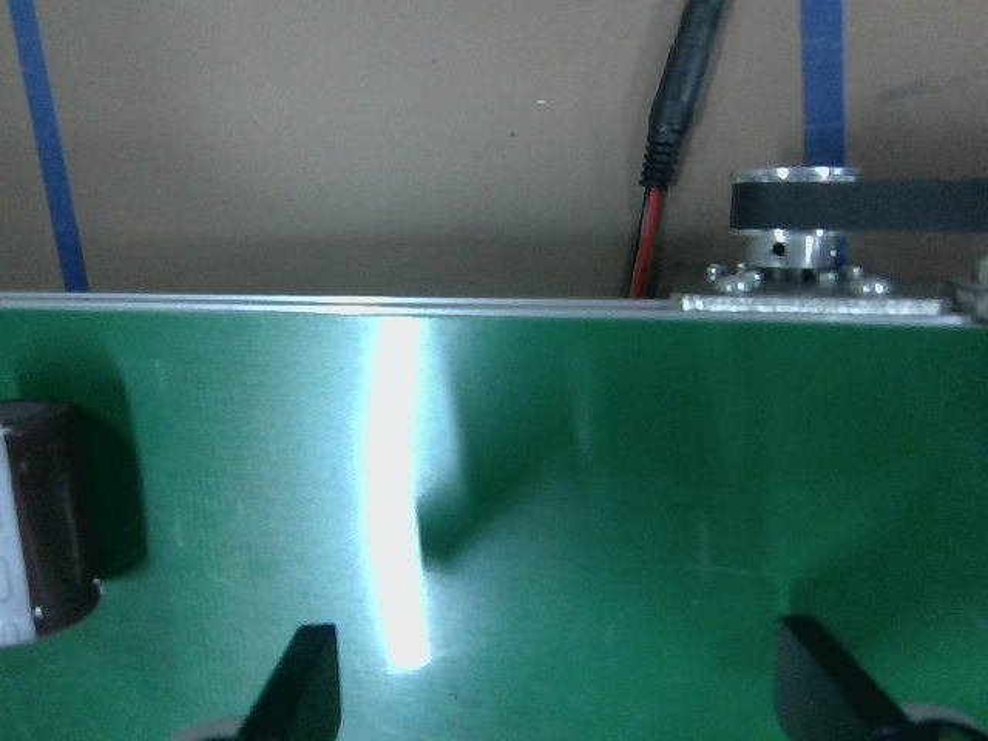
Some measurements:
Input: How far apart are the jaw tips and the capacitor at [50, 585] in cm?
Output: 11.9
